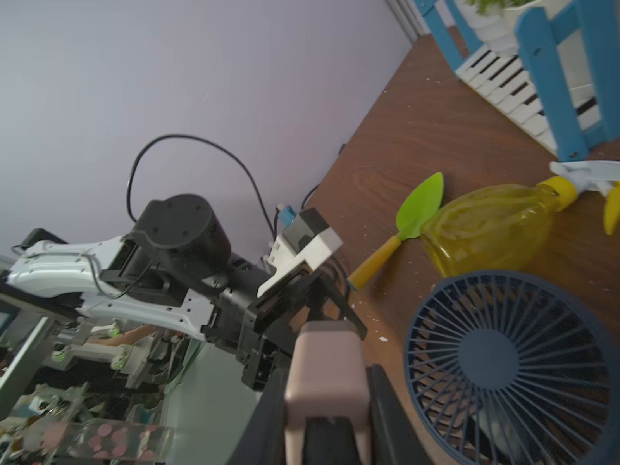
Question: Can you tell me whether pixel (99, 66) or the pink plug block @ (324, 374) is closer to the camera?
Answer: pink plug block @ (324, 374)

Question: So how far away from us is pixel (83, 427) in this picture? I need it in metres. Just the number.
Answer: 0.540

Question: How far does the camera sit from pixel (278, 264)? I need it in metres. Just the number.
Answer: 0.251

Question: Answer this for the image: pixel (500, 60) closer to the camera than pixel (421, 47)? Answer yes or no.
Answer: Yes

